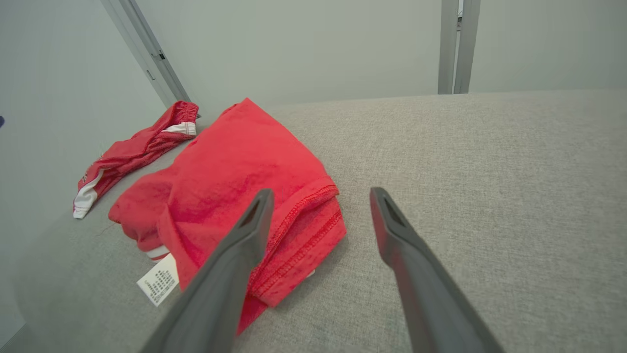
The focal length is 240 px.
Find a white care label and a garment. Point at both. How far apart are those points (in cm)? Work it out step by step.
White care label: at (157, 282), depth ≈ 18.3 cm
Garment: at (179, 210), depth ≈ 21.2 cm
Gap in the image plane ≈ 5.2 cm
Depth gap = 21.2 − 18.3 = 2.9 cm
Total distance = √(gap in the image plane² + depth gap²) = √(5.2² + 2.9²) = 6.0 cm
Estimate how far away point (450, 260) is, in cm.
16.7
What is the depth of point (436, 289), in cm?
6.4
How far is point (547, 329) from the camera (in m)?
0.126
